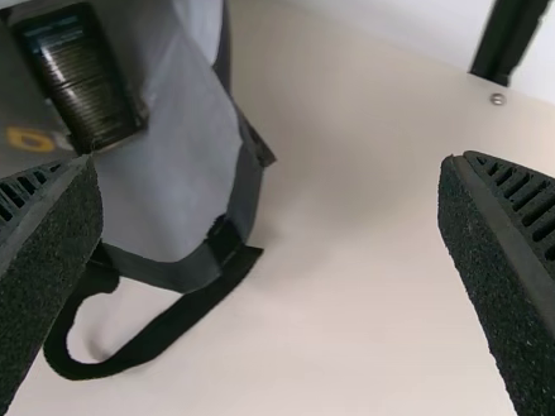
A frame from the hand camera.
Q1. gripper aperture needed for the dark container seen at [80, 81] (meters)? A rough figure will do.
A1. 0.06

Q2. Estimate the physical length of the dark container seen at [80, 81] from the picture. Measure in meters. A rough figure will do.
A2. 0.12

